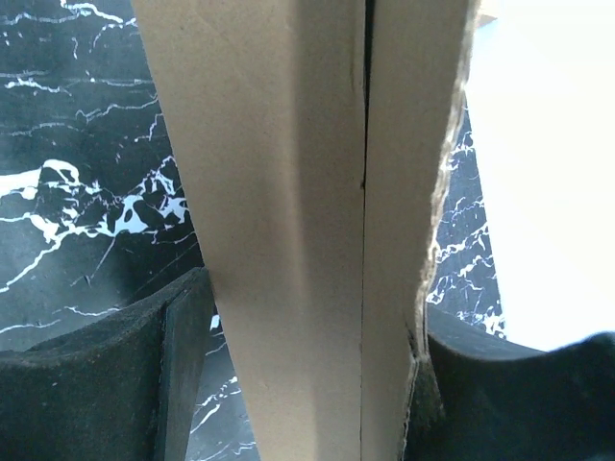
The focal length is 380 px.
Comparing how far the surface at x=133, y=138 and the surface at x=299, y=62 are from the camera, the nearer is the surface at x=299, y=62.
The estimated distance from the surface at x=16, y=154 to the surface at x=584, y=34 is 22.3 inches.
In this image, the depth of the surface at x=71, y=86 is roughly 10.0 inches.
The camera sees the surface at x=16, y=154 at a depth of 9.2 inches.
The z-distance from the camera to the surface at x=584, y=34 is 16.9 inches.
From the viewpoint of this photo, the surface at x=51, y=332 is 9.5 inches away.
